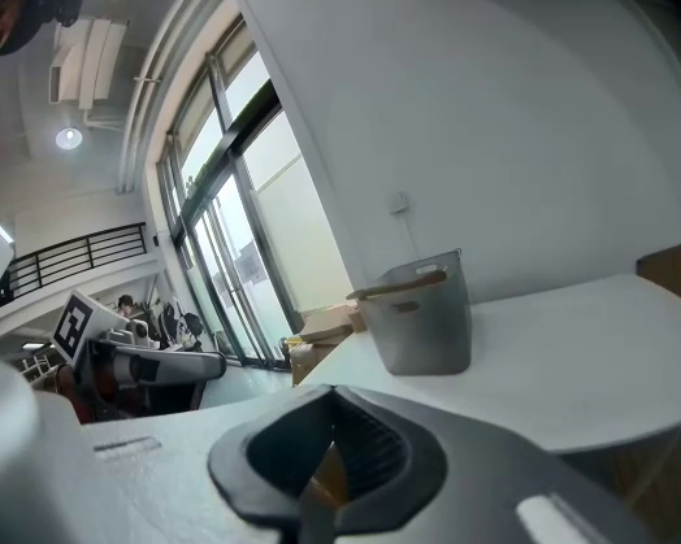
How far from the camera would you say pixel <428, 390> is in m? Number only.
0.38

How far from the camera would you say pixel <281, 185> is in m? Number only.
1.61

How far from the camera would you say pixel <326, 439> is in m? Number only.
0.09

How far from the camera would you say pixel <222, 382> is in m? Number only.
2.35

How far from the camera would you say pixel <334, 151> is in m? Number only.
0.97

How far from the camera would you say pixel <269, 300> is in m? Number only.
2.02

